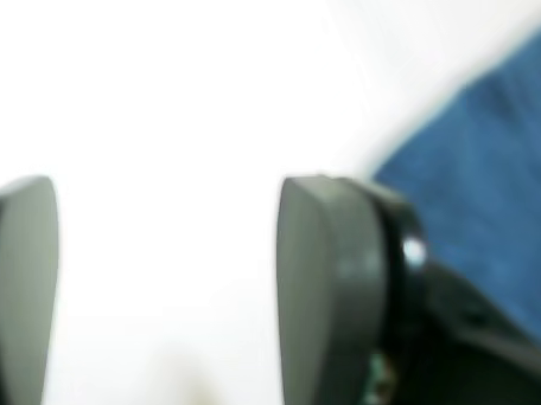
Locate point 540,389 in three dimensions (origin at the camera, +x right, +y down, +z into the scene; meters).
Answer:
(0.027, 0.019, 0.069)

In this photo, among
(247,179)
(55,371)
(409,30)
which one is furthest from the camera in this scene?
(409,30)

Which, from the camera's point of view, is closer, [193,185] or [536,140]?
[193,185]

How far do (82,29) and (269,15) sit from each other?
6.1 centimetres

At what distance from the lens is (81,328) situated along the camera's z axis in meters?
0.149

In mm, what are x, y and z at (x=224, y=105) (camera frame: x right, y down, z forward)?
(-14, -28, 189)

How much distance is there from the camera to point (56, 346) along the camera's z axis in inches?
5.71

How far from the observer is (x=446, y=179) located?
0.221m

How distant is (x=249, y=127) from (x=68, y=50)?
5.5 cm

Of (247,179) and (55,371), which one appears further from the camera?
(247,179)

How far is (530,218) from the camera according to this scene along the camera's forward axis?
23.5cm

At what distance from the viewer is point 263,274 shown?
17.8 cm

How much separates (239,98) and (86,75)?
4.5cm

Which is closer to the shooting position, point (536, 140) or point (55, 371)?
point (55, 371)

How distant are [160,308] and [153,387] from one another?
0.79 inches

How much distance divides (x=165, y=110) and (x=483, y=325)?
0.118 meters

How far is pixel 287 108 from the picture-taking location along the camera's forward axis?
200 millimetres

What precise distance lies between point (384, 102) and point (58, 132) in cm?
10.8

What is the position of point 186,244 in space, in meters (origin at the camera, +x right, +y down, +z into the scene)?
(-0.023, 0.011, 0.170)

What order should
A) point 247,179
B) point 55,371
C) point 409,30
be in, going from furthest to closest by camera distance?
point 409,30
point 247,179
point 55,371

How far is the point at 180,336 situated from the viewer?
161mm

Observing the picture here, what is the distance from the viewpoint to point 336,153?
8.01 inches

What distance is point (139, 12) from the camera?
186 mm
